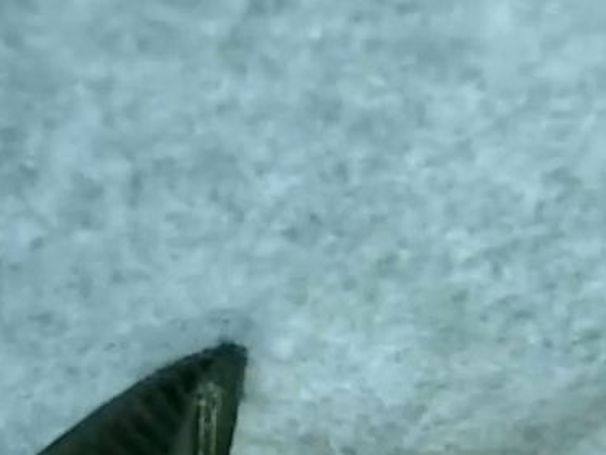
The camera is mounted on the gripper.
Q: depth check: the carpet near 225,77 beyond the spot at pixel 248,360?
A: No
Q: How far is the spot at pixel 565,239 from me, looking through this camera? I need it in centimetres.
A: Looks like 9.8cm.
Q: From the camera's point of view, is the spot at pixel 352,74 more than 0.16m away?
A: No
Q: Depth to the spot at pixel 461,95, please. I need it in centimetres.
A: It's 8.1cm away.
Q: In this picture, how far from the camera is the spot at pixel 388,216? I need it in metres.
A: Estimated at 0.092m.
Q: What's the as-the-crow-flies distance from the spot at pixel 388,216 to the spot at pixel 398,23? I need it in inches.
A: It comes to 1.0in.
